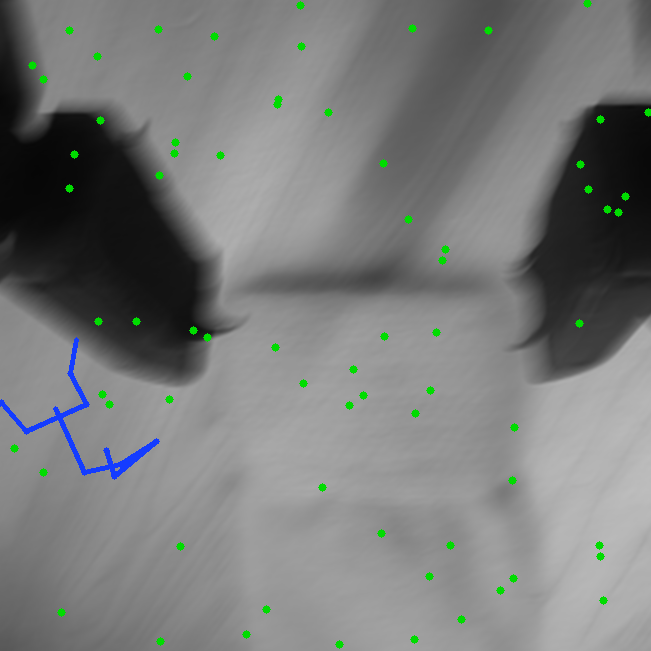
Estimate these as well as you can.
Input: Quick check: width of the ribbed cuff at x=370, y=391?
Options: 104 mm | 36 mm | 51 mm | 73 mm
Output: 51 mm
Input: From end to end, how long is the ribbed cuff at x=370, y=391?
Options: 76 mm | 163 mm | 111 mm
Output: 76 mm
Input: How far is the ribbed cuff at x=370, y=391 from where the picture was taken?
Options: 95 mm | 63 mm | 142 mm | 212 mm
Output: 142 mm
